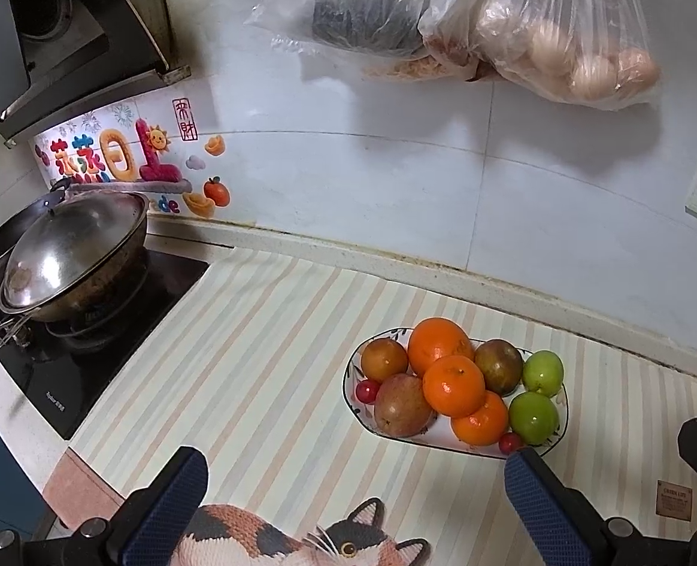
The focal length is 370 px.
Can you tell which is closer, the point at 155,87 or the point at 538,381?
the point at 538,381

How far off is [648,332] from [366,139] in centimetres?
49.2

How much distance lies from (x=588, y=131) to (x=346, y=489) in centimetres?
47.1

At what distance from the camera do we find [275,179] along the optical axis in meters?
0.551

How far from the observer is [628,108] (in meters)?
0.273

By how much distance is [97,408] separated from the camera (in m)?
0.424

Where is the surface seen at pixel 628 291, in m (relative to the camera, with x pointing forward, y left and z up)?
(0.404, -0.387, 0.006)

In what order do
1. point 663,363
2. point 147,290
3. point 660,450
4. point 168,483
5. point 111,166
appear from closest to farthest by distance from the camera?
point 168,483
point 660,450
point 663,363
point 147,290
point 111,166

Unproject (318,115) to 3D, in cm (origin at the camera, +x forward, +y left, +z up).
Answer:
(45.1, 3.9, 22.3)

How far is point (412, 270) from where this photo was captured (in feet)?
1.796

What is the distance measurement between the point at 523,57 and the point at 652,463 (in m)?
0.484

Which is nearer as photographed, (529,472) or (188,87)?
(529,472)

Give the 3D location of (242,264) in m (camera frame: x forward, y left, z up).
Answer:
(0.632, 0.187, 0.036)

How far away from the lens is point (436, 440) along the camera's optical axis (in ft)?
1.189

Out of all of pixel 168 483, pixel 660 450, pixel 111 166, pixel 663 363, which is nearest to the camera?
pixel 168 483

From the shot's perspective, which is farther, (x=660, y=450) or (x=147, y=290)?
(x=147, y=290)

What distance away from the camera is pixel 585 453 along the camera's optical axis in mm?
338

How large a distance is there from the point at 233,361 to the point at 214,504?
19.9 cm

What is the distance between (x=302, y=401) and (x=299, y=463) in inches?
3.20

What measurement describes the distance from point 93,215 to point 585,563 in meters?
0.663

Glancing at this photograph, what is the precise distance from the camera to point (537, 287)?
47.8 cm

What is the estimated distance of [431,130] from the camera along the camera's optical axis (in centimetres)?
40.6

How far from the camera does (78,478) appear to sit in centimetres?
34.1
